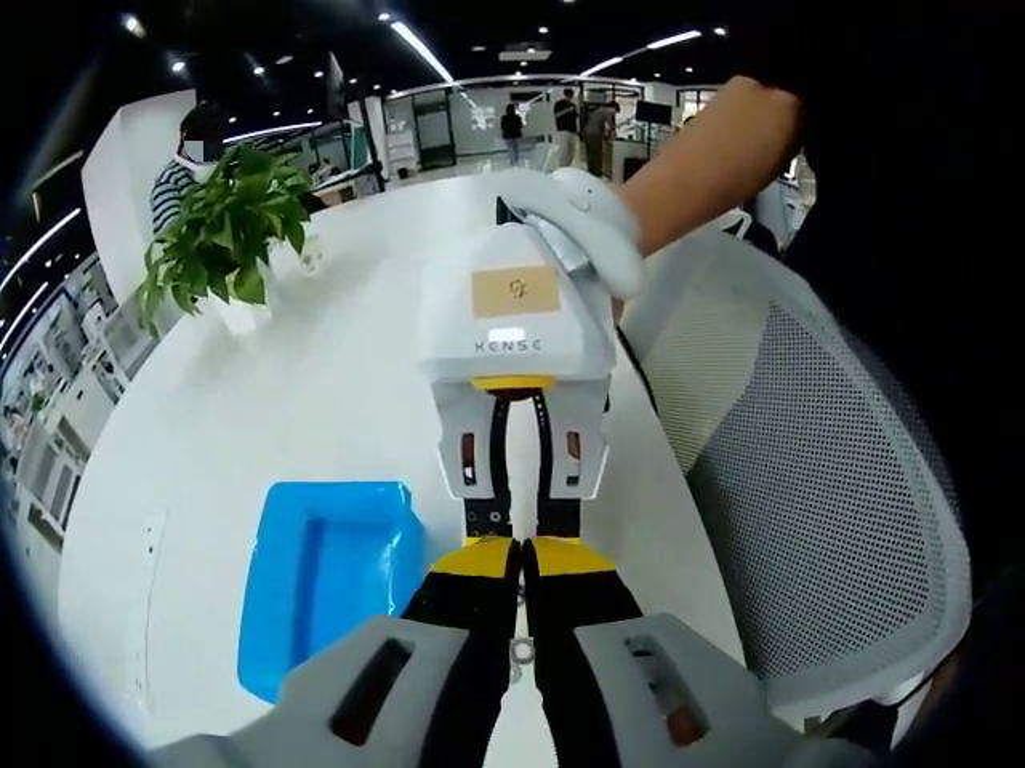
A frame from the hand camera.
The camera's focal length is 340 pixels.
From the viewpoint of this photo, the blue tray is 21.0 cm away.
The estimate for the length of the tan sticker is 2.5 cm.
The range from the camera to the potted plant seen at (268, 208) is 36.9 cm.
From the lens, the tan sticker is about 9.5 cm away.
